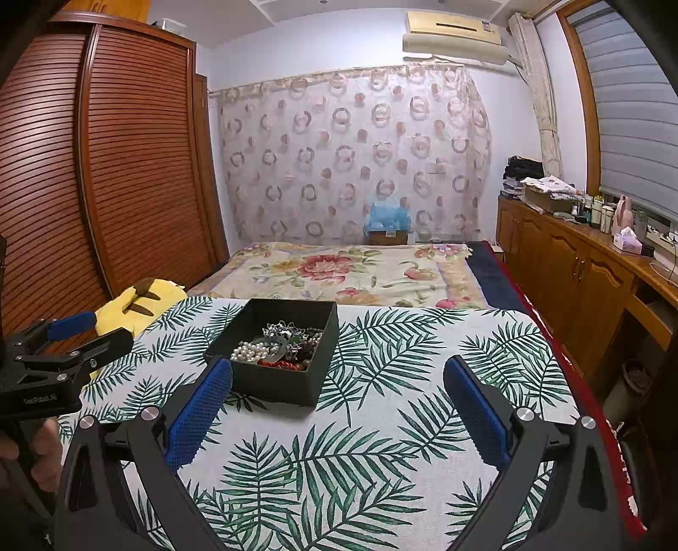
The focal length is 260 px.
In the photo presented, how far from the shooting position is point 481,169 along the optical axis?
175.9 cm

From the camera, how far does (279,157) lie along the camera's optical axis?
200.0 centimetres

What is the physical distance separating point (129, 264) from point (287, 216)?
61.97 inches

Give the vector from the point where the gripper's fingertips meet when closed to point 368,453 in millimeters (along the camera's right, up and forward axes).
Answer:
(27, -116, 73)

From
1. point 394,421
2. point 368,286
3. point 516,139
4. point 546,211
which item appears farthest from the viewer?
point 516,139

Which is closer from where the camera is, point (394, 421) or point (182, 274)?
point (394, 421)

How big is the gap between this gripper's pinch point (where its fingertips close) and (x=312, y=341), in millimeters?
196

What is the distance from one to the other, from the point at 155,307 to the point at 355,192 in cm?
178.9

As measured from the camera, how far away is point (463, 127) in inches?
64.50

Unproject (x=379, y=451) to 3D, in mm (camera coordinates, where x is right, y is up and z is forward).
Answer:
(38, -152, 203)

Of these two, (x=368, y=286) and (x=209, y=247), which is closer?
(x=368, y=286)

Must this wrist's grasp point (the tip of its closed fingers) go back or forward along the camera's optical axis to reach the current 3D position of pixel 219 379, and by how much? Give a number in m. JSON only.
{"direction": "back", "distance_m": 0.032}

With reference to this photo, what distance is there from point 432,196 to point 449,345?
1939 millimetres

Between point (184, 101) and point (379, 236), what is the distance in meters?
1.634

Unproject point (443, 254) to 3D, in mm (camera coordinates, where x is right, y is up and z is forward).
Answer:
(572, 172, 1321)

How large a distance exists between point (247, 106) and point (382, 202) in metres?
1.492

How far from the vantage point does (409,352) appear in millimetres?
317

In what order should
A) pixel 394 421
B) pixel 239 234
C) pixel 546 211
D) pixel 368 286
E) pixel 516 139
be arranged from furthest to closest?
pixel 239 234
pixel 516 139
pixel 546 211
pixel 368 286
pixel 394 421

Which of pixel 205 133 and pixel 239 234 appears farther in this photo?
pixel 239 234

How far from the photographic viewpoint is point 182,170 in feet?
3.519

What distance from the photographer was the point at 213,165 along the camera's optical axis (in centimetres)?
199.0

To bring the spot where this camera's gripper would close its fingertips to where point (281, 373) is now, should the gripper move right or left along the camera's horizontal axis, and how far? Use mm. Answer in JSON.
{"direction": "left", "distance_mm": 55}

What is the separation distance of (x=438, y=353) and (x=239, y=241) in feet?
7.949

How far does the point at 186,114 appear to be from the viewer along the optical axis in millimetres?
997

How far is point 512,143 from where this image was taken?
5.229 feet

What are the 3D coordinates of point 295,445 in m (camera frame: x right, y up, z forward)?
(-0.041, -0.154, 0.216)

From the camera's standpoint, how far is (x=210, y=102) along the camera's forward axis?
1777mm
